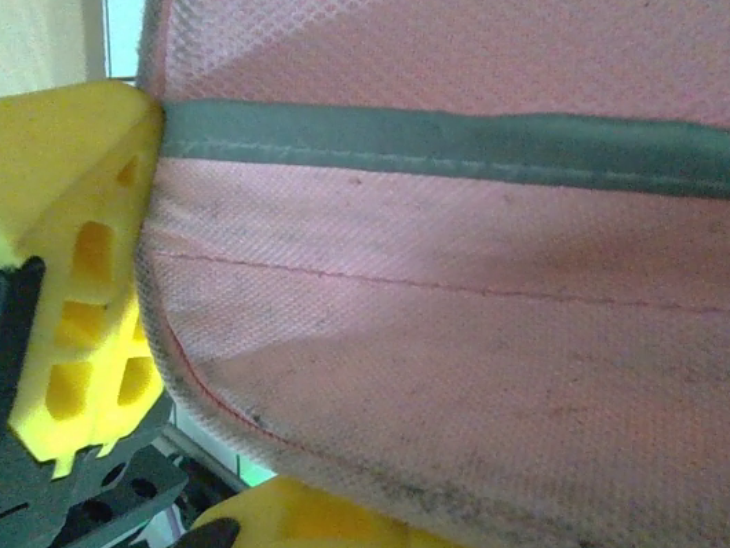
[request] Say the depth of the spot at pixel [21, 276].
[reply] 76 mm
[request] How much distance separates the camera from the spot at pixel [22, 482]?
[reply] 86 mm
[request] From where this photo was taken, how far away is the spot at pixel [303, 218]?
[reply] 88 mm
